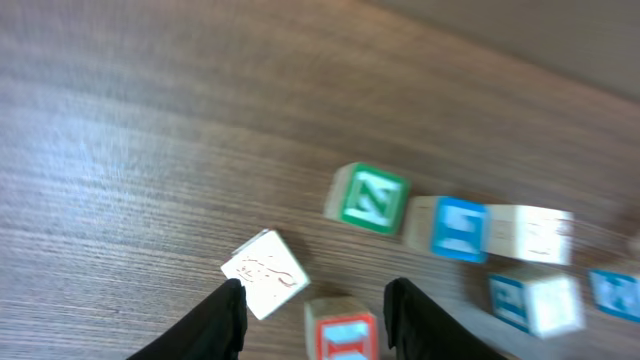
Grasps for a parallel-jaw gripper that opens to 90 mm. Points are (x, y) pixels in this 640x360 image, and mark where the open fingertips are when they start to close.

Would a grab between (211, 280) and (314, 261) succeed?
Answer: Yes

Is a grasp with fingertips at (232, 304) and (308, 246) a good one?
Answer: Yes

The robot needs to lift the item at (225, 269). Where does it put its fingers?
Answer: [[224, 294], [304, 236]]

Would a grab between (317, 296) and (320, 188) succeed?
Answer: No

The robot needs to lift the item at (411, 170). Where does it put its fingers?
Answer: [[376, 245], [392, 98]]

